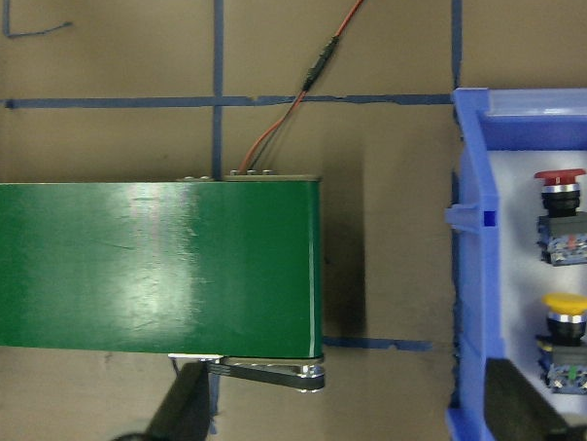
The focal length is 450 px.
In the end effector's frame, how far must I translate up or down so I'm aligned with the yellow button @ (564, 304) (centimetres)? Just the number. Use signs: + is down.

3.9

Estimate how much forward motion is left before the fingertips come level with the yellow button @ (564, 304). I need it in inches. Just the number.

7.9

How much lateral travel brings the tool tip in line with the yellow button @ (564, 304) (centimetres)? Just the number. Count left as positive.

-19.3

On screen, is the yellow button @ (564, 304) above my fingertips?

yes

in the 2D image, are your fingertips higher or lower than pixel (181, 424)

higher

